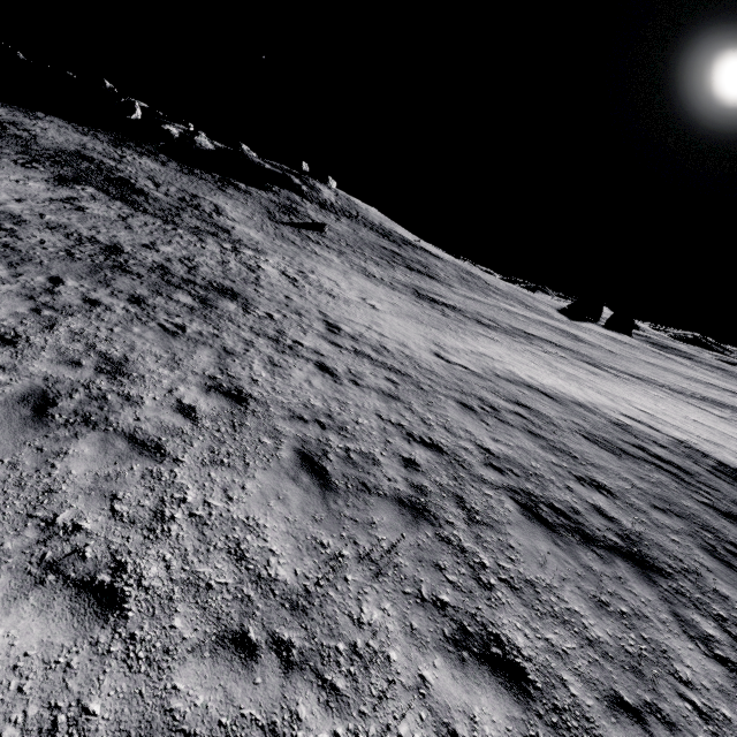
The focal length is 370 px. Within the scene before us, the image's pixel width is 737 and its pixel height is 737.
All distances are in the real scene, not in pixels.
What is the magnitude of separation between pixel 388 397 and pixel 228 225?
2808 cm

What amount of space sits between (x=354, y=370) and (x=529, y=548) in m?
6.30

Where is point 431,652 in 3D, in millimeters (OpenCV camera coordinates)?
(656, 2967, 3852)

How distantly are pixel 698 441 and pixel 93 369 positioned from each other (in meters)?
20.0

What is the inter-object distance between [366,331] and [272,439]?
31.8ft

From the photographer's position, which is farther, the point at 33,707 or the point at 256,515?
the point at 256,515

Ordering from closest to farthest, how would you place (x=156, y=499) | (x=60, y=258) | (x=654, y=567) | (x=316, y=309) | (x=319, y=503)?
1. (x=156, y=499)
2. (x=319, y=503)
3. (x=654, y=567)
4. (x=60, y=258)
5. (x=316, y=309)

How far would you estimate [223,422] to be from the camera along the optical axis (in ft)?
20.8

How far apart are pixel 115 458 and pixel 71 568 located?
5.32 feet

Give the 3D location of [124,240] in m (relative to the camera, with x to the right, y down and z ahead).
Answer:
(-11.46, -6.04, 17.34)

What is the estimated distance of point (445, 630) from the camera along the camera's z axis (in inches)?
162

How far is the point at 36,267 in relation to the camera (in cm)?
1072

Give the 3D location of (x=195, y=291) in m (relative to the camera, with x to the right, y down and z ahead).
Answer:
(-6.21, -2.74, 13.20)

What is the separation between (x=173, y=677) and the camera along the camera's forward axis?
9.75 feet

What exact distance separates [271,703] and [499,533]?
4047 mm

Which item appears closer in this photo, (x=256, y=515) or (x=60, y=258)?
(x=256, y=515)

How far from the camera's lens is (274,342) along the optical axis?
425 inches

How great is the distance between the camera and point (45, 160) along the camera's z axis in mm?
28359

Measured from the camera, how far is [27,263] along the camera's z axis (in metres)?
10.9

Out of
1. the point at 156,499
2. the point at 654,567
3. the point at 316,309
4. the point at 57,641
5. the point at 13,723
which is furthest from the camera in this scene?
the point at 316,309

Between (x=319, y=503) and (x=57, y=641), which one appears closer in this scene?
(x=57, y=641)

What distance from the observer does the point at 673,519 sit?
26.5 ft

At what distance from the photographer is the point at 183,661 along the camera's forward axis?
309cm
